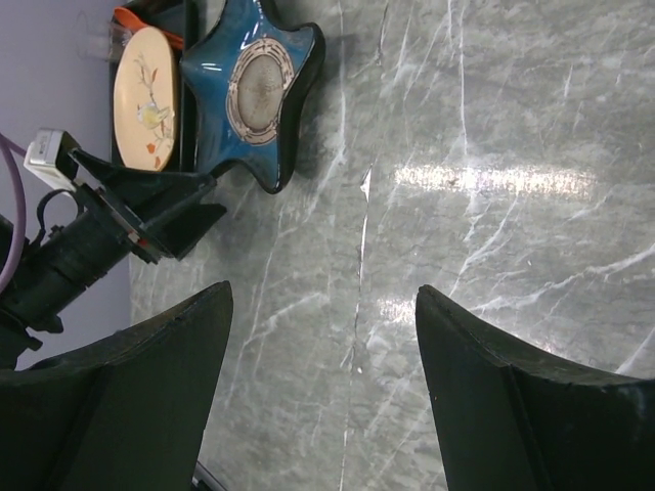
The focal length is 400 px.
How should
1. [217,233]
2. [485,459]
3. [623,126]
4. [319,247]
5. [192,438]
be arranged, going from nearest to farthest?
1. [485,459]
2. [192,438]
3. [623,126]
4. [319,247]
5. [217,233]

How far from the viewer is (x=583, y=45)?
0.225m

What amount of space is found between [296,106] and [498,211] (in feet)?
0.647

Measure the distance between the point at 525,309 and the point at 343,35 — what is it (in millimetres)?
262

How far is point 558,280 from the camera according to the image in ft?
0.798

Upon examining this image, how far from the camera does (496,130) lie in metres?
0.261

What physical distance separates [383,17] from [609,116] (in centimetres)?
18.2

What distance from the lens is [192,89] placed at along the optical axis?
44.7 cm

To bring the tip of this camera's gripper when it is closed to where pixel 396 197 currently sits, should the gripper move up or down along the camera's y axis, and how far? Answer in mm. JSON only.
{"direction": "up", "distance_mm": 54}

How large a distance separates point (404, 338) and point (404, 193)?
115 millimetres

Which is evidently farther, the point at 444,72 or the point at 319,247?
the point at 319,247

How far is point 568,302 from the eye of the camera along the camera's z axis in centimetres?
24.0

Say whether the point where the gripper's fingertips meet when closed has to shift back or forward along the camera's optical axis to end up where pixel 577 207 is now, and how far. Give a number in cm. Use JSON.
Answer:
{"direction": "forward", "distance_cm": 8.4}

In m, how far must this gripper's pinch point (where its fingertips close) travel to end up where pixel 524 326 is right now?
0.172

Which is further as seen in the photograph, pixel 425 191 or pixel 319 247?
pixel 319 247

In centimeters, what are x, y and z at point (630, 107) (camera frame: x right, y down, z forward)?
(15.9, -7.3, 21.3)

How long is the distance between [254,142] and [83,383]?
14.89 inches

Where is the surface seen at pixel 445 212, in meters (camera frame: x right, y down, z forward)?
(0.080, -0.022, 0.290)

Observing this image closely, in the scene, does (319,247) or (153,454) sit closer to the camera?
(153,454)

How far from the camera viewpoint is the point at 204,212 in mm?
460

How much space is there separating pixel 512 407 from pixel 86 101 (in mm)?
765

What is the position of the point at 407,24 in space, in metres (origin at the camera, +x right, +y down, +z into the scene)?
(0.054, -0.164, 0.298)

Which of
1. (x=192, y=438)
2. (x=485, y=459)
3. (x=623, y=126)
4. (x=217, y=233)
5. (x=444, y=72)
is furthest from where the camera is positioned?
(x=217, y=233)

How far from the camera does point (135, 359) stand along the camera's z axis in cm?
8.0

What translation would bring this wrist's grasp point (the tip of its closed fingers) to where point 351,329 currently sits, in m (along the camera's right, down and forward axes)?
(0.020, 0.059, 0.210)

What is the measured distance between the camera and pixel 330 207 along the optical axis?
36.5 cm

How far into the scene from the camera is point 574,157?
232mm
